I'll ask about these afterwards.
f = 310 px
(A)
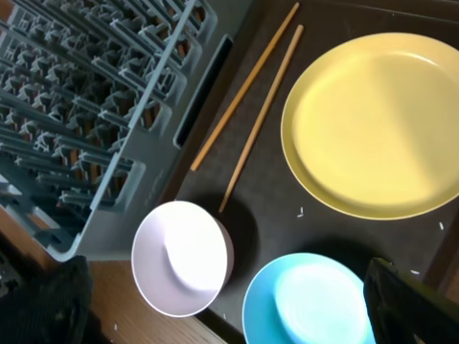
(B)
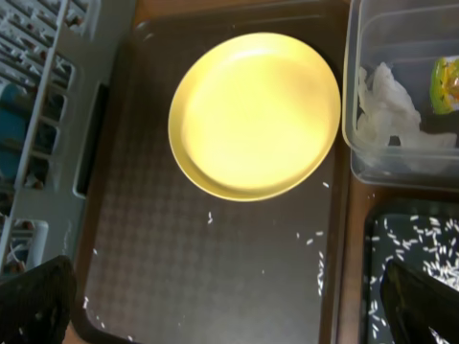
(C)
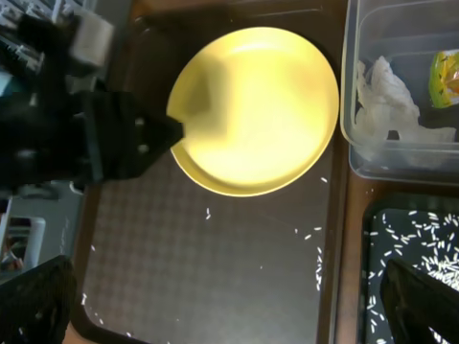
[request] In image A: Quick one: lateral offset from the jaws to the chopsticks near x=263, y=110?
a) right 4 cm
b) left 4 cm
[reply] a
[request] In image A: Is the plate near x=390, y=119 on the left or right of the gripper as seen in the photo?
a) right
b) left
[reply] a
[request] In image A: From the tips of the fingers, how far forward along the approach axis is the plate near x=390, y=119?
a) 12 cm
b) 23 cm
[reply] b
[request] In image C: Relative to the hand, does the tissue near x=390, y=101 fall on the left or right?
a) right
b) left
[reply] a
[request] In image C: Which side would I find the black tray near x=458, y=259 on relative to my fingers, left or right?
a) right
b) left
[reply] a
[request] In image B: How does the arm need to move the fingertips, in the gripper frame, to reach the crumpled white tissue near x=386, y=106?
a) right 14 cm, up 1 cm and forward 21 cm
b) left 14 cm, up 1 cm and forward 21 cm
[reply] a
